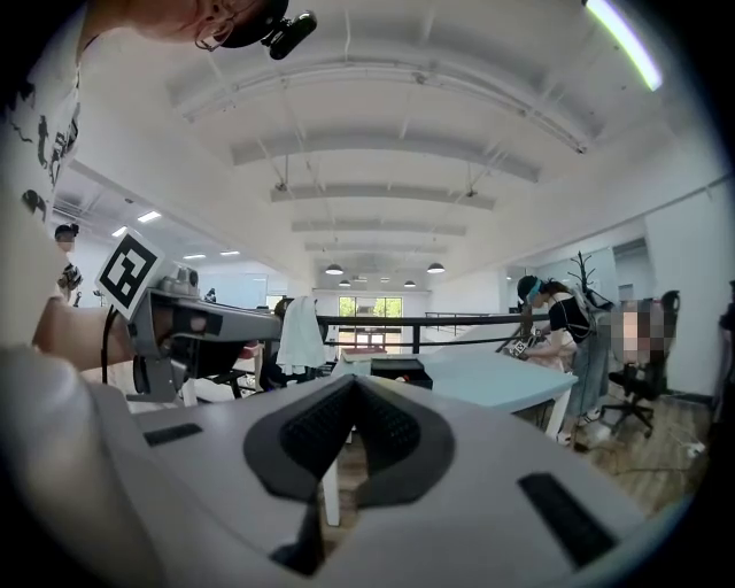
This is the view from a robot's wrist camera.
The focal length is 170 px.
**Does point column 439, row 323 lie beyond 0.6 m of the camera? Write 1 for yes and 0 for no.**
1

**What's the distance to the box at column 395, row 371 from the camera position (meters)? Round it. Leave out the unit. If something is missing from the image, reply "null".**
0.7

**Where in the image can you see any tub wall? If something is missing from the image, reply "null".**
null

